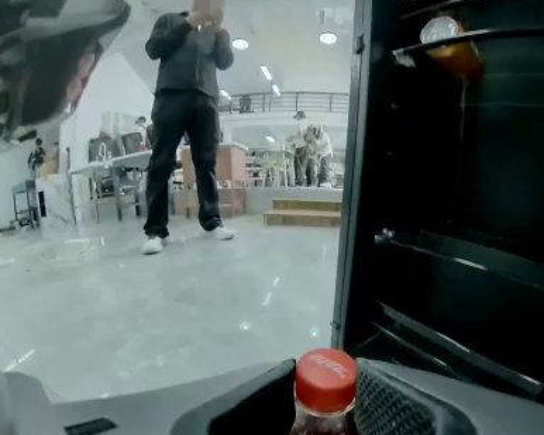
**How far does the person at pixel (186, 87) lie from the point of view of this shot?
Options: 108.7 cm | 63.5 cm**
108.7 cm

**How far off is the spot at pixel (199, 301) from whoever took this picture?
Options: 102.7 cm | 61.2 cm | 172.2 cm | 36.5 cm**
61.2 cm

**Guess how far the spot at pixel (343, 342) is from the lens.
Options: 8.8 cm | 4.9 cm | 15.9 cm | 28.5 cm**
28.5 cm

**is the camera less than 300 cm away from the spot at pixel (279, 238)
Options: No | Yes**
Yes

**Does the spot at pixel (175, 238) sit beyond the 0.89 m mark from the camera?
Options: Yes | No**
Yes

